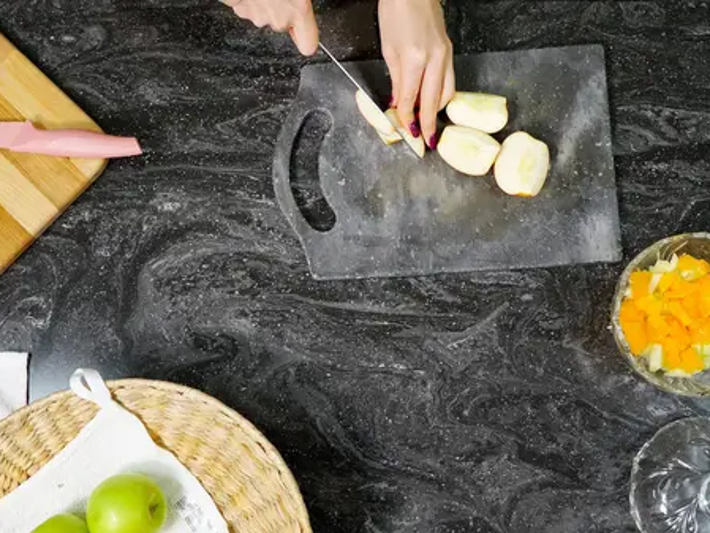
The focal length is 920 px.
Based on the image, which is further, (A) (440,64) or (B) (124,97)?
(B) (124,97)

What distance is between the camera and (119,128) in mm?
1308

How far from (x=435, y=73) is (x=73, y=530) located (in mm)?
690

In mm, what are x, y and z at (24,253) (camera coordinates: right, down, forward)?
(-465, -18, 1293)

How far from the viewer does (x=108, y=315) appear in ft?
4.19

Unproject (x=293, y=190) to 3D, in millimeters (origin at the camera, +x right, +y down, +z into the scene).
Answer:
(-85, -105, 1270)

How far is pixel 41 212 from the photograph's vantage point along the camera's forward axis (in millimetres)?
1262

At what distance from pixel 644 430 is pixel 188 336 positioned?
0.62 meters

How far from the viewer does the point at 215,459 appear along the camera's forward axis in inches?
44.0

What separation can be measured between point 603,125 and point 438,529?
0.57 m

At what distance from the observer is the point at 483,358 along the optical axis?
122 cm

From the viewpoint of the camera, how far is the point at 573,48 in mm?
1232

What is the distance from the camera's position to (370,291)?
1.24 meters

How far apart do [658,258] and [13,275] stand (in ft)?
2.86

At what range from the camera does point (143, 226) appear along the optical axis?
1.29 m

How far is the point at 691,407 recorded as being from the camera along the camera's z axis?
1181 millimetres

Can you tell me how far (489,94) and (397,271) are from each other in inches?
10.5

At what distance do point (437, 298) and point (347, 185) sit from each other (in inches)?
7.6

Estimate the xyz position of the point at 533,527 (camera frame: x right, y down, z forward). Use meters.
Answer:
(0.23, 0.33, 1.18)
